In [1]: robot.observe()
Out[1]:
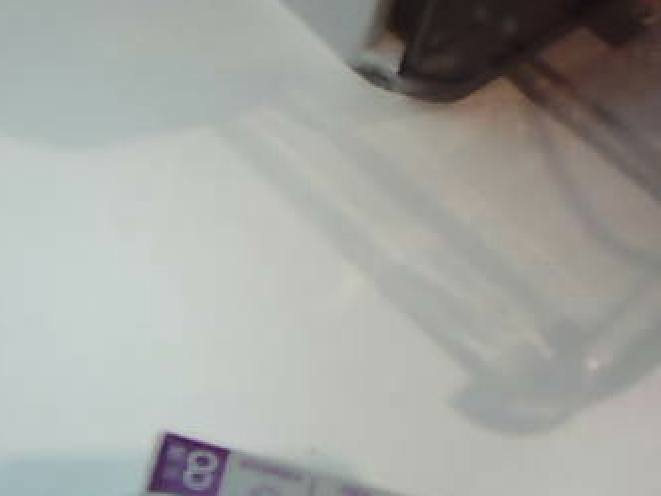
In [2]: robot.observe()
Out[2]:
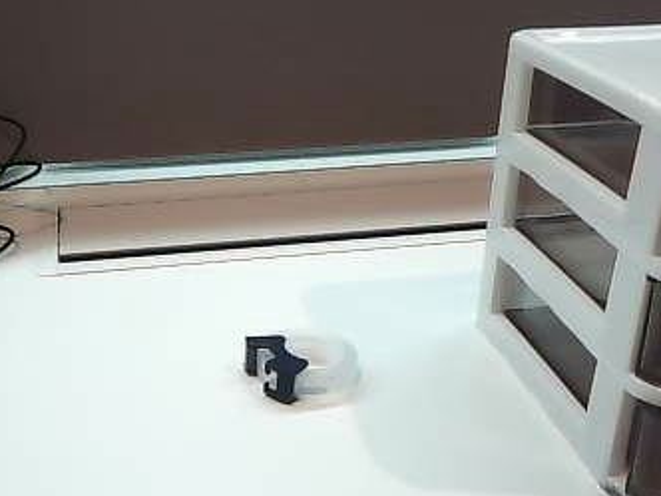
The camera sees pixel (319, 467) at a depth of 38.7 cm.
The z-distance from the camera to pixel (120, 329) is 48.5 cm.
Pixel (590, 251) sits 40.5 cm from the camera.
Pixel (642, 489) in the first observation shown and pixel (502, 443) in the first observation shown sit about 2.8 cm from each other.
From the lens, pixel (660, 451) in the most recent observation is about 35.7 cm away.
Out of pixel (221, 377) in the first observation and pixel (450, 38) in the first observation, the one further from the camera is pixel (450, 38) in the first observation.
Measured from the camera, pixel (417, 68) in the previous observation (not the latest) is 23.0 cm away.
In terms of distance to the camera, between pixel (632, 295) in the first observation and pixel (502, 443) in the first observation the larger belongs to pixel (632, 295) in the first observation.
